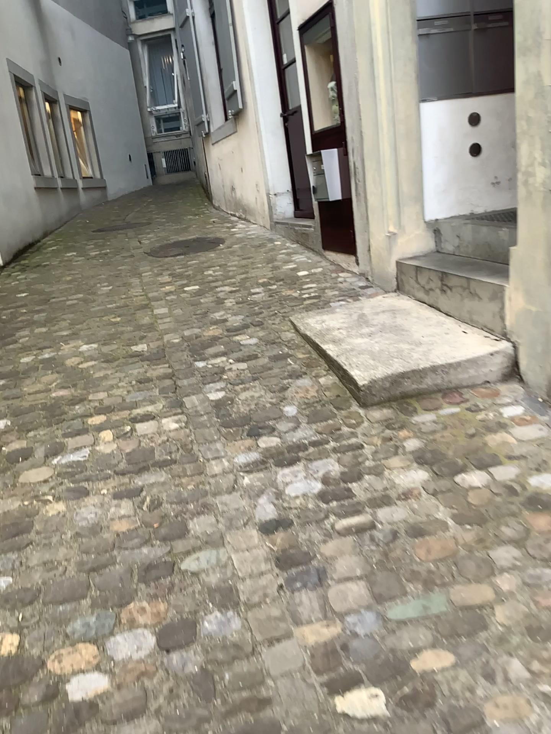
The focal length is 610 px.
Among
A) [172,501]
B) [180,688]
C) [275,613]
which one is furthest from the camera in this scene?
[172,501]

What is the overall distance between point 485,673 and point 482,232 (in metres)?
2.42

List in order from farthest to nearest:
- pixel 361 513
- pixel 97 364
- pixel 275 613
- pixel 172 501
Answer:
pixel 97 364 → pixel 172 501 → pixel 361 513 → pixel 275 613

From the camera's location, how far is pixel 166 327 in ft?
11.5

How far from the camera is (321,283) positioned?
3.87 meters

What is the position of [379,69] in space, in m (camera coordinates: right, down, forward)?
(0.54, -1.51, 3.19)

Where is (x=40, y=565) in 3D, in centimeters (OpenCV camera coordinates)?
(-67, 59, 175)

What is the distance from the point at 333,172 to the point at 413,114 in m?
0.77

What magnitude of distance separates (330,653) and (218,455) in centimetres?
91

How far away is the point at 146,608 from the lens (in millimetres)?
1589

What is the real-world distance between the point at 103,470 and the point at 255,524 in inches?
25.6

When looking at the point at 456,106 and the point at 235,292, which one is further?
the point at 235,292

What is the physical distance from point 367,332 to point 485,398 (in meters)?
0.68

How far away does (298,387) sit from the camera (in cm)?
259

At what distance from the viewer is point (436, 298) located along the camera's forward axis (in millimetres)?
2994

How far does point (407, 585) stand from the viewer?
1.59m

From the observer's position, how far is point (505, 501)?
1840 mm

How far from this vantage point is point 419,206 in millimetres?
3449

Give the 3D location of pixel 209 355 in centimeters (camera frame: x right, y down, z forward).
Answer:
(-32, -2, 301)

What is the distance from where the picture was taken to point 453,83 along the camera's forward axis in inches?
130

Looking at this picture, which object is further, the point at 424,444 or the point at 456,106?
the point at 456,106

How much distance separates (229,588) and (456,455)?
890mm

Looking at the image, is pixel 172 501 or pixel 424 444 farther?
pixel 424 444
